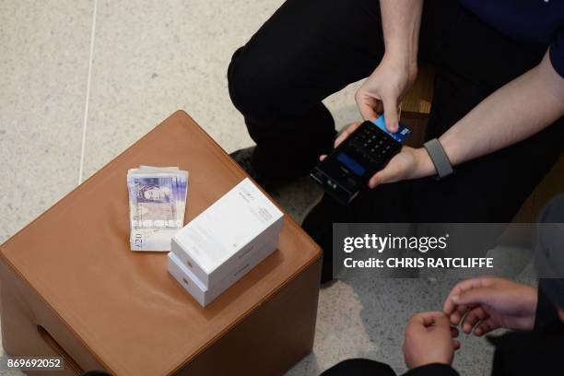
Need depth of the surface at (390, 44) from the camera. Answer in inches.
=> Approx. 72.9 inches.
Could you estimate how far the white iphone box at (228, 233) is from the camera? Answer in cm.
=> Approx. 164.6 centimetres.
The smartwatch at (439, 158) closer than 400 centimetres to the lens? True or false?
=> True.
